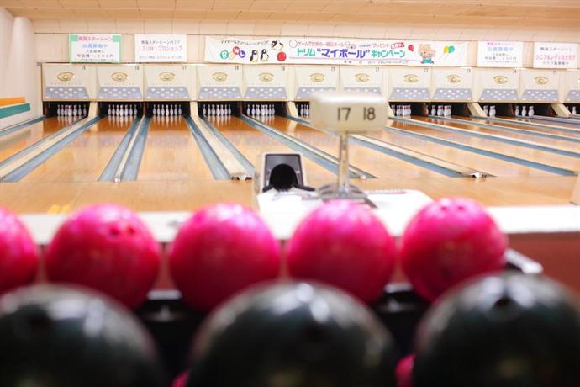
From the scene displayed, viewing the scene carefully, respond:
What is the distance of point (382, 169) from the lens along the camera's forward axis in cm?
417

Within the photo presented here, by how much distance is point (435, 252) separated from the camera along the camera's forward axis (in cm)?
100

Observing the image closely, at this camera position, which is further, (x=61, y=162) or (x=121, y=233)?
(x=61, y=162)

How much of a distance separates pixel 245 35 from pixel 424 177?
5519mm

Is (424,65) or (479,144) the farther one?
(424,65)

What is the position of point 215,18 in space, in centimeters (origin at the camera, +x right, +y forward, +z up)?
(-99, 820, 232)

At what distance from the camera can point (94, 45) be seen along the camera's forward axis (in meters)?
8.38

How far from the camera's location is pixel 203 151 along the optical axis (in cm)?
497

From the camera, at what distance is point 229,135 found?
612 centimetres

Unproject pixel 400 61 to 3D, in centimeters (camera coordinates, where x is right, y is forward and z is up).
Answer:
(164, 916, 195)

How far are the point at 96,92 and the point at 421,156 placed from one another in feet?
16.8

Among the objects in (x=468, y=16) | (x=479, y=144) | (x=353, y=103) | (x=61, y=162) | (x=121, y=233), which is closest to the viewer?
(x=121, y=233)

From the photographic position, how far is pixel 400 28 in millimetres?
9133

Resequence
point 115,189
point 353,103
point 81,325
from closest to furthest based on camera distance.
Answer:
point 81,325 < point 353,103 < point 115,189

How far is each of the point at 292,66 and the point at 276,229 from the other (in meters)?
7.85

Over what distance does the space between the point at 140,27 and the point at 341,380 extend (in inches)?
338

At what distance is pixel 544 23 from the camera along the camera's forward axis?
891cm

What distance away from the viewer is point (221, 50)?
28.5ft

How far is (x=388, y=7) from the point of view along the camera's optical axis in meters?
7.46

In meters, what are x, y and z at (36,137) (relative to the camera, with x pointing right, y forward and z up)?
(-2.35, 5.73, 0.52)

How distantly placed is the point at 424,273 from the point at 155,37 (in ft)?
26.5

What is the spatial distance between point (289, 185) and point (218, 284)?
1.79 metres

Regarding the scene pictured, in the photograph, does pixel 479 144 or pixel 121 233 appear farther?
pixel 479 144
